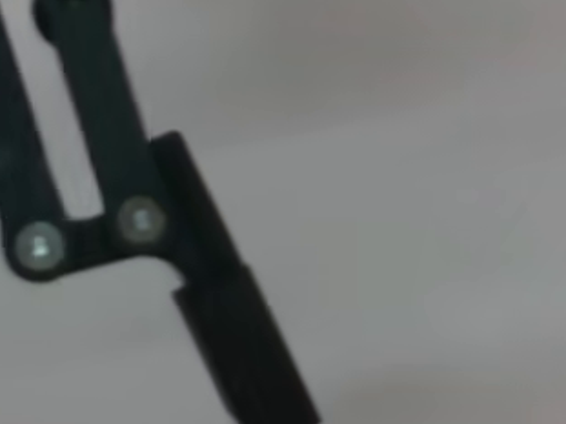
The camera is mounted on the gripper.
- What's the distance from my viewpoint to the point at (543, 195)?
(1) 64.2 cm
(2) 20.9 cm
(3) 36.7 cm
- 2
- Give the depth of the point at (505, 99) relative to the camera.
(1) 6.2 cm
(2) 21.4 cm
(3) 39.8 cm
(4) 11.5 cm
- 2
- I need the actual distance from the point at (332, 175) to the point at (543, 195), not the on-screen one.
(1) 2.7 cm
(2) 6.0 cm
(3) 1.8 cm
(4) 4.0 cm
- 4
